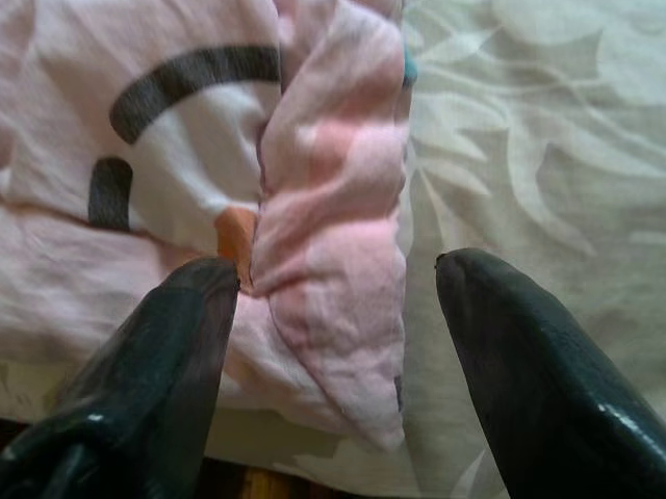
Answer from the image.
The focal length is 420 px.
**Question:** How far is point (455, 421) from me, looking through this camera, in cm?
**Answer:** 13.9

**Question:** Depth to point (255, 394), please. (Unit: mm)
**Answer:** 124

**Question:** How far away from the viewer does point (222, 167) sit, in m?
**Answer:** 0.122

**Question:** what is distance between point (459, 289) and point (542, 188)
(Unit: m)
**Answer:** 0.068

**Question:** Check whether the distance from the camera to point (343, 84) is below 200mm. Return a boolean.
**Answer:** true

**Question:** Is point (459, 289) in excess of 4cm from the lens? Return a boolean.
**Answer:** true

